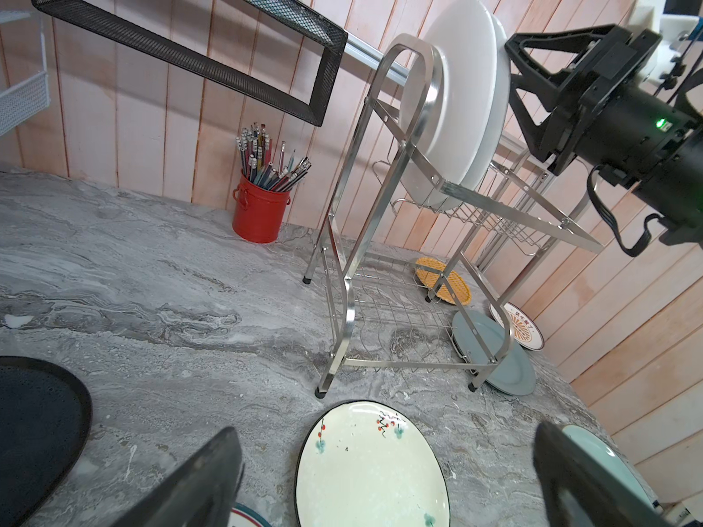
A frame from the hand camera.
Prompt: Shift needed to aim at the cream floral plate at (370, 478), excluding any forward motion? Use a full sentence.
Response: The gripper is lined up with the cream floral plate at (370, 478) once it moves 1.7 centimeters left and 29.3 centimeters down.

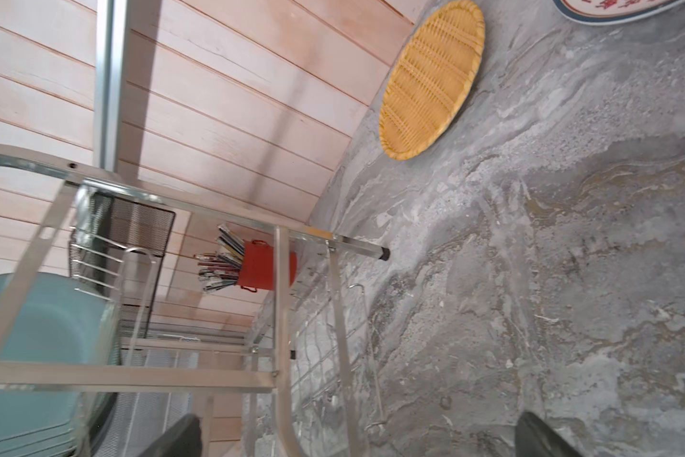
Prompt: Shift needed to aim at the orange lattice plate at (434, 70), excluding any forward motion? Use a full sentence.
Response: The gripper is lined up with the orange lattice plate at (434, 70) once it moves 10.4 centimeters right and 9.2 centimeters up.

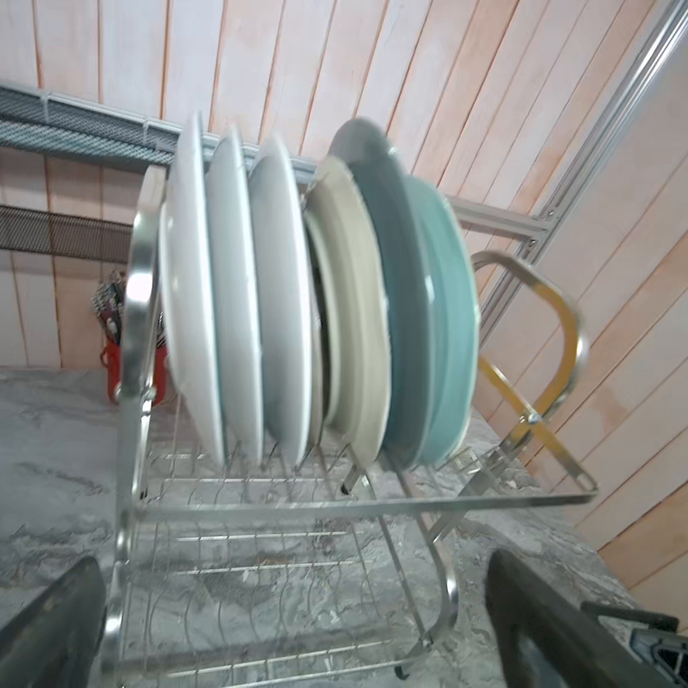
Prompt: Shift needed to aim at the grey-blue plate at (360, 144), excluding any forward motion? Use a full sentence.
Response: The gripper is lined up with the grey-blue plate at (360, 144) once it moves 4.0 centimeters right and 8.9 centimeters up.

